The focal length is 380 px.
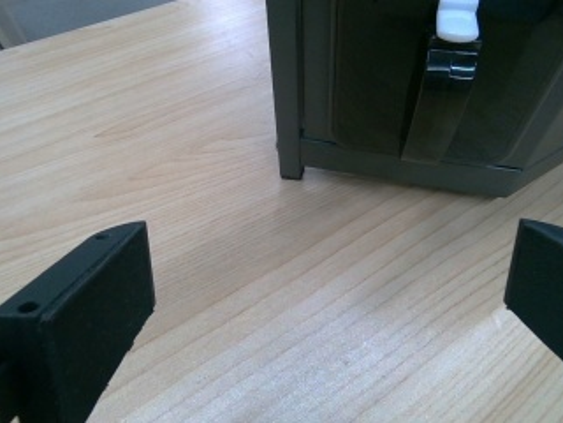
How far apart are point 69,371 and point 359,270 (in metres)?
0.133

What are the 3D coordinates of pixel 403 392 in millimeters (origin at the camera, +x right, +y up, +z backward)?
(45, -67, -140)

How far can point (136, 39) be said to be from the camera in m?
0.336

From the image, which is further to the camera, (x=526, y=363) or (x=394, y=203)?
(x=394, y=203)

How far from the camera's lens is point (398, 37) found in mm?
133

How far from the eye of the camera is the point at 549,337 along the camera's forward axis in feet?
0.259

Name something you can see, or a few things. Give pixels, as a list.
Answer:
- dark tray (407,106)

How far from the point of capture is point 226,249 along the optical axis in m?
0.186

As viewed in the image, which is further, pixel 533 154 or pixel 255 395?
pixel 533 154

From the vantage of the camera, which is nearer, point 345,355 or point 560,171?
point 345,355

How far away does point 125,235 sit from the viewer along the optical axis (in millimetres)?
85

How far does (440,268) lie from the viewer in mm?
174

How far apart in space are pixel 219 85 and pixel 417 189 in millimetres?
164

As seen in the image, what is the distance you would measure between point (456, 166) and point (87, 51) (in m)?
0.310

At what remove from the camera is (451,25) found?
0.110m

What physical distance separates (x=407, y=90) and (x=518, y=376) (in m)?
0.117

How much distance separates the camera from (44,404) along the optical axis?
61 mm

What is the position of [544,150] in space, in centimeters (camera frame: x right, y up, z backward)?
(11.9, 2.7, -16.9)
